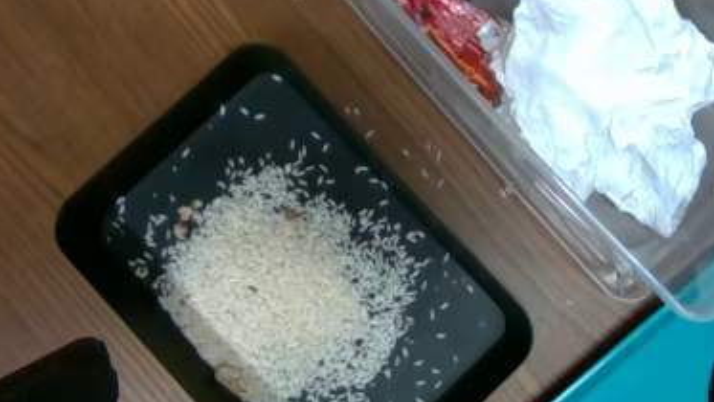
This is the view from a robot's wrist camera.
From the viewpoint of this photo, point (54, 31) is forty-five centimetres away.
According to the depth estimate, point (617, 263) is forty-two centimetres from the camera.
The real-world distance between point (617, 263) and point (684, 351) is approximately eight centimetres.
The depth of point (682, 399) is forty-two centimetres.
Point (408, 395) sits forty-three centimetres from the camera.
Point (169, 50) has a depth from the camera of forty-five centimetres.
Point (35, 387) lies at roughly eight centimetres from the camera.
